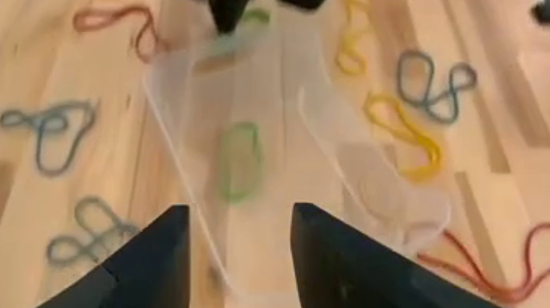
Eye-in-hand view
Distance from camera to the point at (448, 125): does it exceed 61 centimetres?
no

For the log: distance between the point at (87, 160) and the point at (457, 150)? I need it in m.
Estimated: 0.304 metres.

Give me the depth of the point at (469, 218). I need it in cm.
Somewhere near 39.3 centimetres.

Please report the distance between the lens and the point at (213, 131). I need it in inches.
16.6 inches.

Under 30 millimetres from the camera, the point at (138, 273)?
no

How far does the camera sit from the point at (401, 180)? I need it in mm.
The point at (401, 180) sits about 408 millimetres away.

